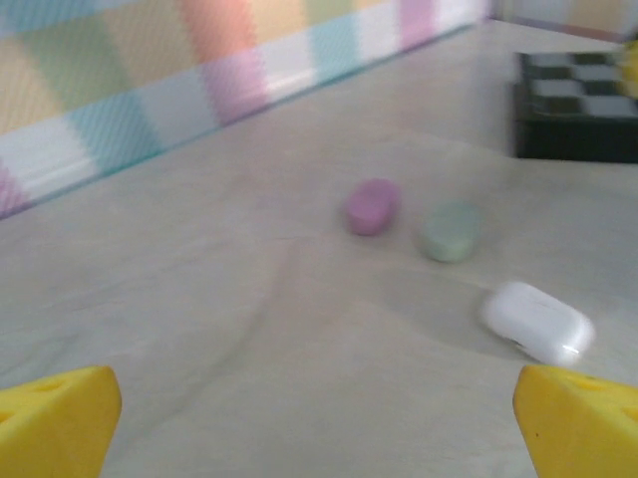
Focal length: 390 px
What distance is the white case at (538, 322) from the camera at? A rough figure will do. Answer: 25 cm
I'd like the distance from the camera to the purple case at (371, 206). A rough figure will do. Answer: 34 cm
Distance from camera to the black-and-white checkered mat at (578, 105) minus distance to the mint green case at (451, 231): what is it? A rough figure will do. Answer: 8 cm
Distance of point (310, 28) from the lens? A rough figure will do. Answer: 58 cm
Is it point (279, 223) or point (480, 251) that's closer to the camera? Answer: Point (480, 251)
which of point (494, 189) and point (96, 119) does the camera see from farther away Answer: Point (96, 119)
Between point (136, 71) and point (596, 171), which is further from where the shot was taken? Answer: Point (136, 71)
